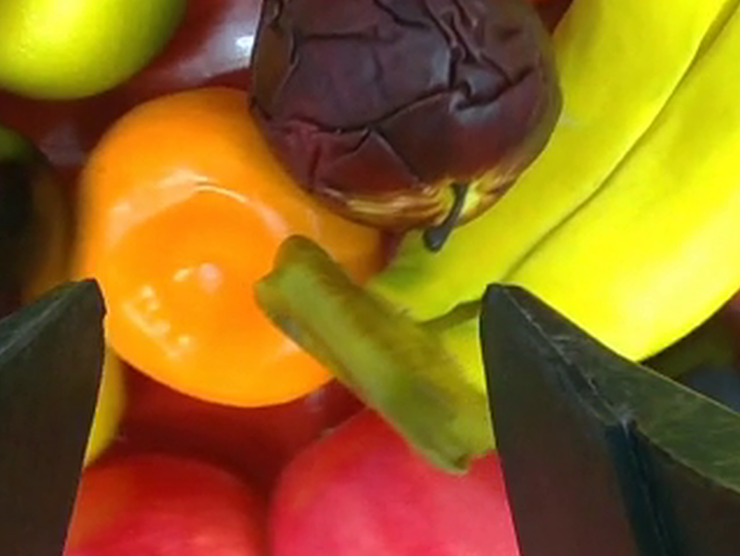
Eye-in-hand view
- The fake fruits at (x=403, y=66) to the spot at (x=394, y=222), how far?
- 1.4 inches
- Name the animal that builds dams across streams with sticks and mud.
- beaver
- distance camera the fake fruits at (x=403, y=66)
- 6.4 inches
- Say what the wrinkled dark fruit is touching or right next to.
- an orange fruit and bananas
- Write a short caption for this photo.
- A gripper reaches toward a colourful pile of assorted fruit.
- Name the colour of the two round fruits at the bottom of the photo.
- red
